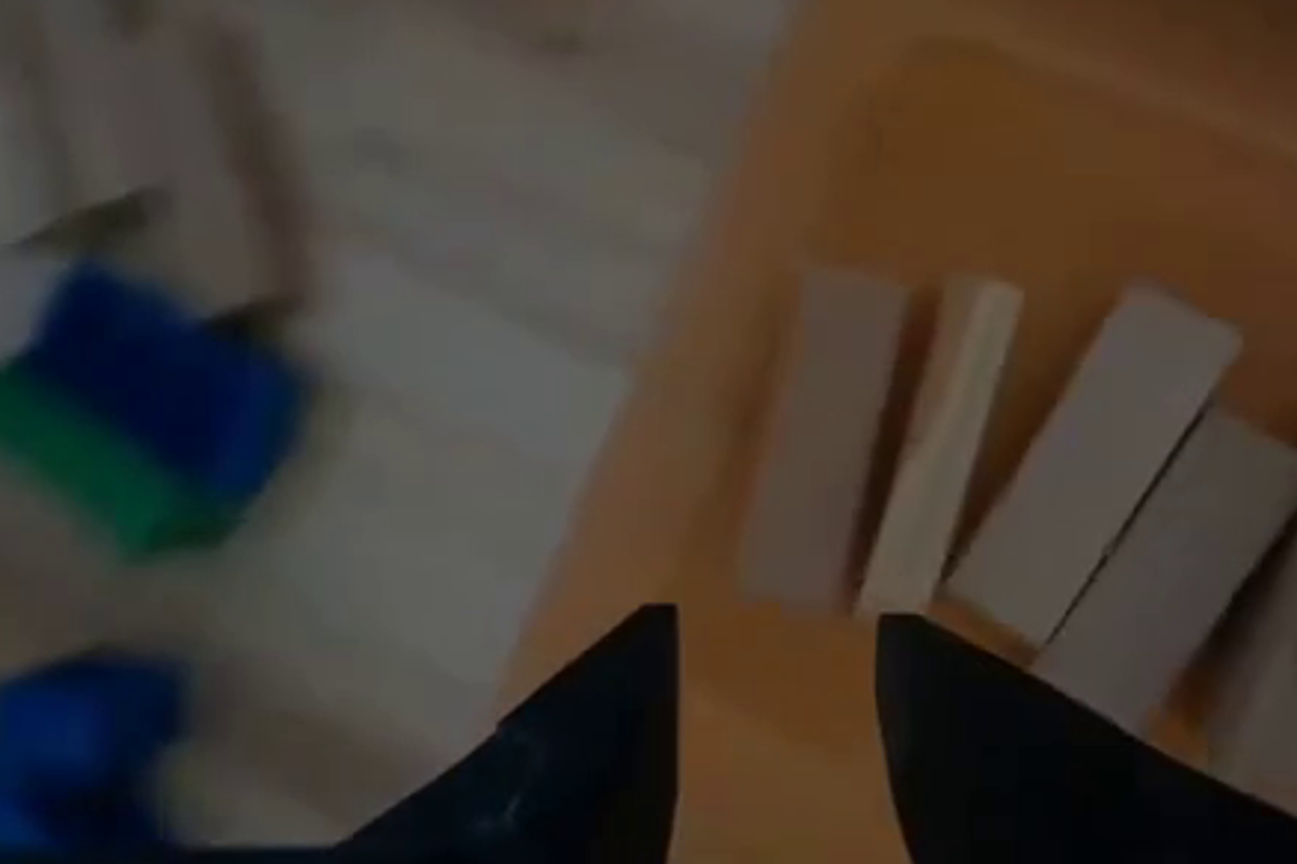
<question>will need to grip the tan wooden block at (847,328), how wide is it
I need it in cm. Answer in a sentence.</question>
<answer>To grasp the tan wooden block at (847,328), the gripper must open about 2.4 centimeters.</answer>
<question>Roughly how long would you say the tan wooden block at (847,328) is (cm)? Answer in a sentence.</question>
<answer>End to end, the tan wooden block at (847,328) spans about 7.2 centimeters.</answer>
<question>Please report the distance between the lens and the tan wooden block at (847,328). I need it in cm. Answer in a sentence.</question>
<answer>From the lens, the tan wooden block at (847,328) is about 20.7 centimeters away.</answer>
